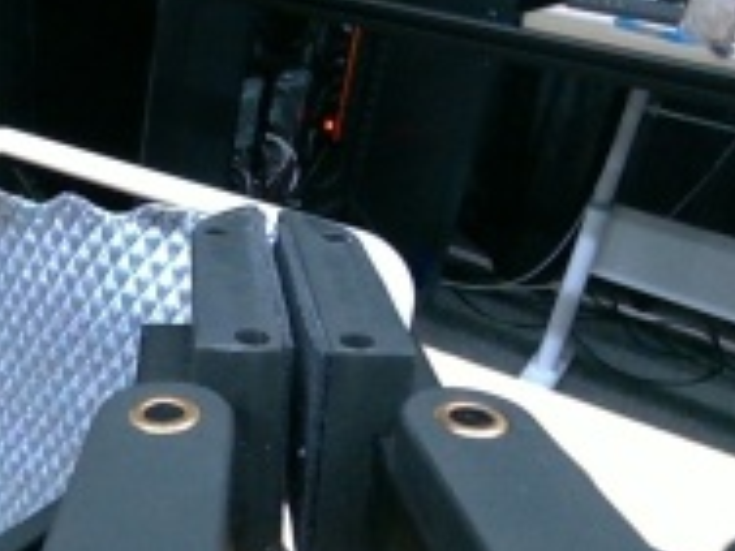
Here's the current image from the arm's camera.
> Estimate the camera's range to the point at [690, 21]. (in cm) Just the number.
121.8
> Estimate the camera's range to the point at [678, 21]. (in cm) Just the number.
132.6
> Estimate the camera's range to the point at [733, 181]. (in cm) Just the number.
186.1
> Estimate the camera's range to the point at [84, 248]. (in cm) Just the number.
10.1
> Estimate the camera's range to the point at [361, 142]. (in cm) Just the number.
213.3
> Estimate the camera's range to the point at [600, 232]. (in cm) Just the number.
167.5
